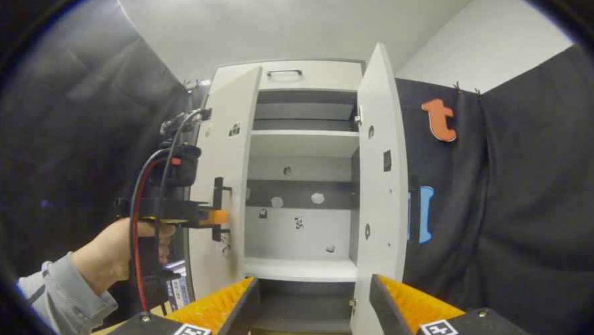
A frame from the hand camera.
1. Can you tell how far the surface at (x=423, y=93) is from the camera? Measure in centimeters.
About 103.5 centimeters
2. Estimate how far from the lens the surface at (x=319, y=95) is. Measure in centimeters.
About 67.3 centimeters
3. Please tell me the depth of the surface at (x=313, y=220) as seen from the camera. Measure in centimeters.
About 82.1 centimeters
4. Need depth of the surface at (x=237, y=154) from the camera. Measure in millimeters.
About 405 millimeters
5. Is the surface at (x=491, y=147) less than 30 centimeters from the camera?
No
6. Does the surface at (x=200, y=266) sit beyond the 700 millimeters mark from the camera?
No
